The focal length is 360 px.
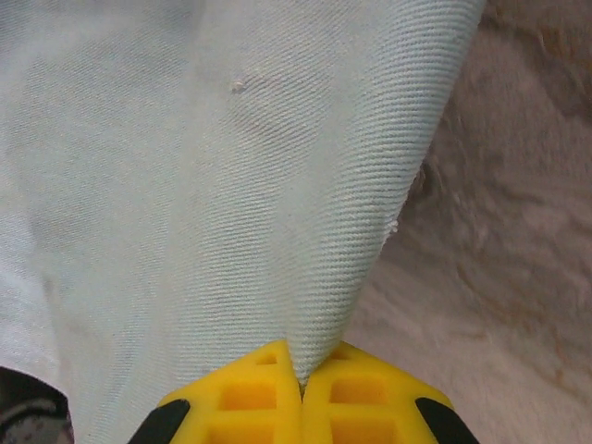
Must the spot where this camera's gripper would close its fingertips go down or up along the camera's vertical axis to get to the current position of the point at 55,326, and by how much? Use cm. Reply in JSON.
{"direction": "down", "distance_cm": 2.8}

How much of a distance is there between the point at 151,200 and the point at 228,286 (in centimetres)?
7.6

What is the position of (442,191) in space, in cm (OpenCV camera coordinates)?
(10.8, -2.3, 26.7)

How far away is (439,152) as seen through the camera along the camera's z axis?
0.272 metres

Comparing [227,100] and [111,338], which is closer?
[227,100]

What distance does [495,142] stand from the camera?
0.251 metres

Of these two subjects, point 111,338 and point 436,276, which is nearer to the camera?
point 111,338

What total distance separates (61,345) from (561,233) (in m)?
0.315

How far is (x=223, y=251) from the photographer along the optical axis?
0.129 metres

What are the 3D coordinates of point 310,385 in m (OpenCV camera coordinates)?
(0.002, 0.031, 0.068)

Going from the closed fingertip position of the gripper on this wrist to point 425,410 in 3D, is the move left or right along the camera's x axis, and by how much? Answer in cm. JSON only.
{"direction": "right", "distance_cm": 2.0}

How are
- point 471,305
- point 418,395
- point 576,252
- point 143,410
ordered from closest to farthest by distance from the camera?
1. point 418,395
2. point 143,410
3. point 576,252
4. point 471,305

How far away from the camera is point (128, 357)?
174mm

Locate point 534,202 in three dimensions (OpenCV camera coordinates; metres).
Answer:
(0.155, -0.013, 0.234)

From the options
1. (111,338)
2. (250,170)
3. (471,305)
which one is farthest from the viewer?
(471,305)

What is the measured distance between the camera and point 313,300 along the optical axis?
76mm

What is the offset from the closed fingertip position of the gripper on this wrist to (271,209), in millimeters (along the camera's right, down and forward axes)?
(-9, -40, 25)

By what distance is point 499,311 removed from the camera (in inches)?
9.39

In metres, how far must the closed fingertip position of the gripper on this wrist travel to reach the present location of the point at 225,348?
0.041

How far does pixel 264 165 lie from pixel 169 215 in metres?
0.064

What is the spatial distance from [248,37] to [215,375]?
0.115m

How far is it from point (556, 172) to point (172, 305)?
24.2 cm

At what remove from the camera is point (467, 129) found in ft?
0.863

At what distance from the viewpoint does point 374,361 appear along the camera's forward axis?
78mm

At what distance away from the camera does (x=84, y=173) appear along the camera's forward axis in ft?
0.650

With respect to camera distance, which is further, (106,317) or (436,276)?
(436,276)

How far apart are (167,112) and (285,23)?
81mm
